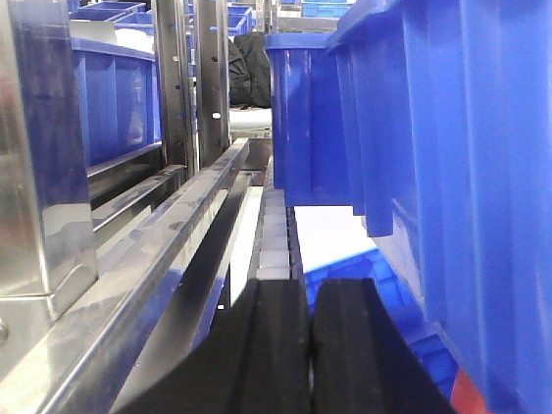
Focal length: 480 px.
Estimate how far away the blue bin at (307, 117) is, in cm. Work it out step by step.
Real span ≈ 17.9 cm
Endpoints: (303, 33), (313, 204)
Span in the image = √((313 − 303)² + (204 − 33)²) = 171 px
Depth = focal length × real span ÷ span in the image = 480 × 17.9 ÷ 171 = 50.2 cm
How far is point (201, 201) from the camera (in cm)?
46.1
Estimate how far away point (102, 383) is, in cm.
22.3
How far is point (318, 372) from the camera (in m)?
0.080
